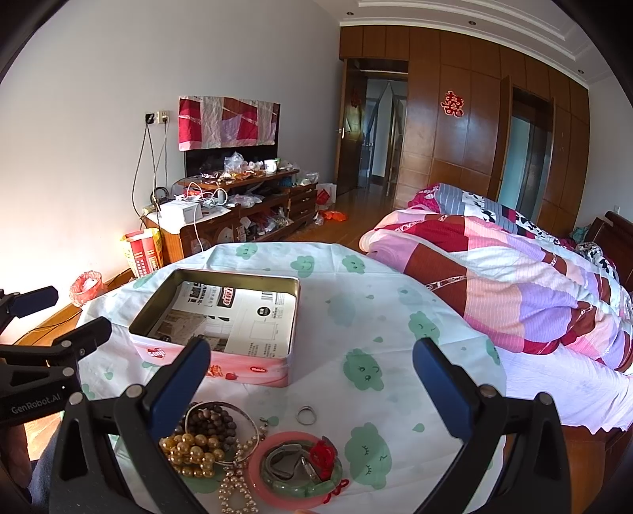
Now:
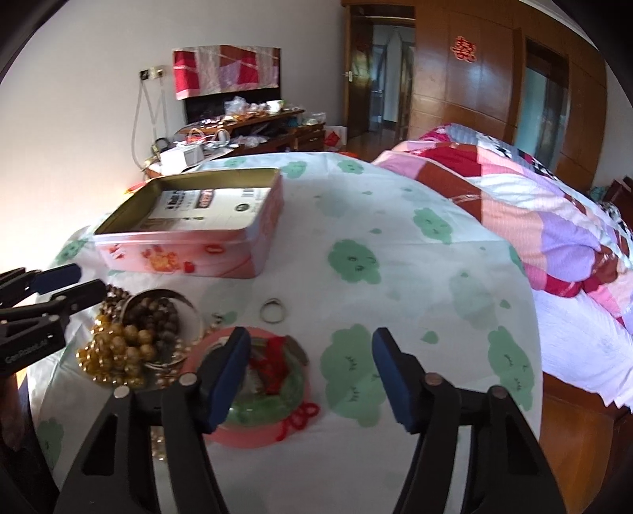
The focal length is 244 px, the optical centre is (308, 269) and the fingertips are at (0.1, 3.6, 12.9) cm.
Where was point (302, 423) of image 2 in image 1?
[338, 491]
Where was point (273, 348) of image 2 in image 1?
[319, 449]
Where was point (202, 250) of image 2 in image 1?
[246, 368]
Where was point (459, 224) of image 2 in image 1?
[445, 326]
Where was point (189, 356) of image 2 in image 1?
[253, 455]
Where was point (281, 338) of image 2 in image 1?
[322, 440]
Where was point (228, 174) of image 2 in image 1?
[250, 279]
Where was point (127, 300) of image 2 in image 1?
[188, 410]
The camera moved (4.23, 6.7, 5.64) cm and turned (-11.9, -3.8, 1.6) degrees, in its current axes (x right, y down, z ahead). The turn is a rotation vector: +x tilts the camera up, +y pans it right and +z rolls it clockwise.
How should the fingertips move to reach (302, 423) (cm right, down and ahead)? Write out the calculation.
Same point in image 1: (338, 491)
Lens distortion: too large to triangulate
Estimated depth ≈ 11.4 cm
Right of the camera ≈ -0.4 cm
Down from the camera ≈ 8.5 cm
From the fingertips = (right, down, depth) - fingertips = (-0.4, 8.5, 11.4) - (0.1, 3.6, 12.9) = (-0.5, 4.9, -1.5) cm
Would the fingertips close on that exact spot? no
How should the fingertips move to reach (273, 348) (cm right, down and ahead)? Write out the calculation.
Same point in image 1: (319, 449)
Lens distortion: too large to triangulate
Estimated depth ≈ 11.9 cm
Right of the camera ≈ -1.8 cm
Down from the camera ≈ 4.0 cm
From the fingertips = (right, down, depth) - fingertips = (-1.8, 4.0, 11.9) - (0.1, 3.6, 12.9) = (-1.9, 0.4, -1.0) cm
Would the fingertips close on that exact spot? yes
